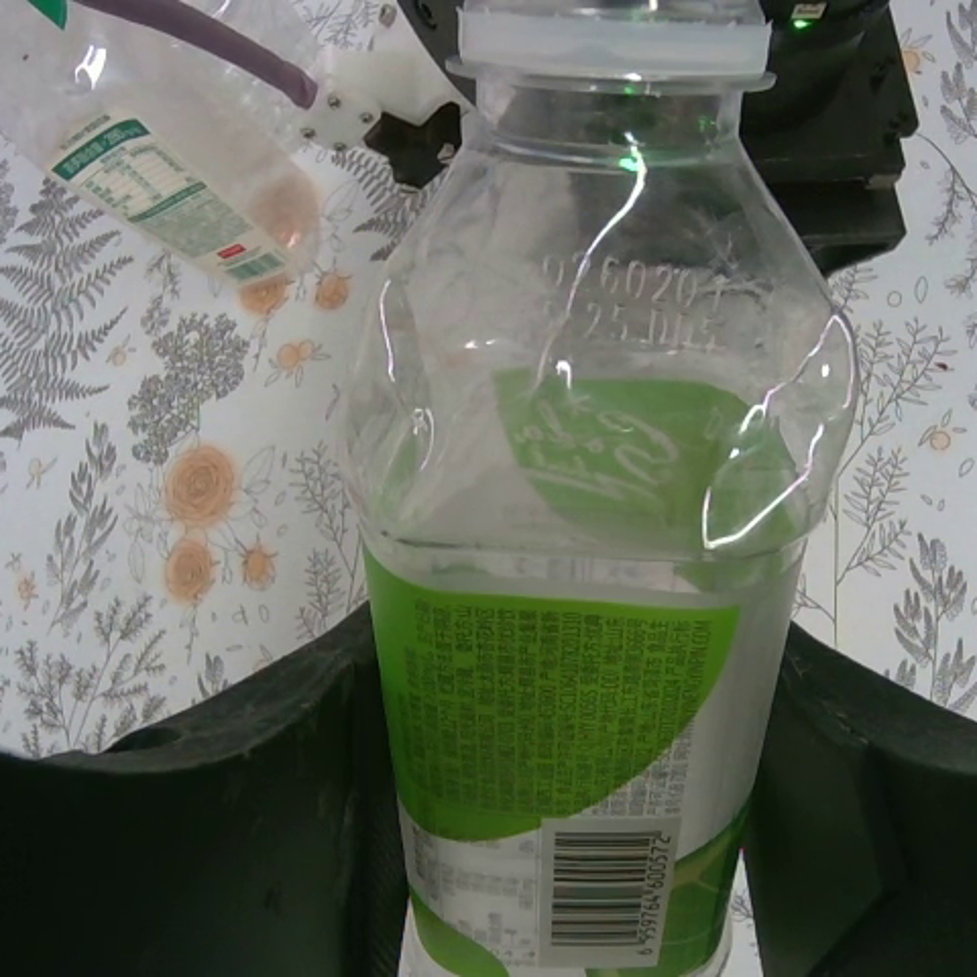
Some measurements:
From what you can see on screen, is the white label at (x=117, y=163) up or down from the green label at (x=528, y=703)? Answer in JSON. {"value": "up"}
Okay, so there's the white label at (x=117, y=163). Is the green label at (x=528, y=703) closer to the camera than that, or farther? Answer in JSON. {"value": "closer"}
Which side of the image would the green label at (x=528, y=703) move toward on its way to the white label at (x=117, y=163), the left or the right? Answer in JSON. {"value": "left"}
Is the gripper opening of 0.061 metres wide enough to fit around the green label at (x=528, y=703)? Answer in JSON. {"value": true}
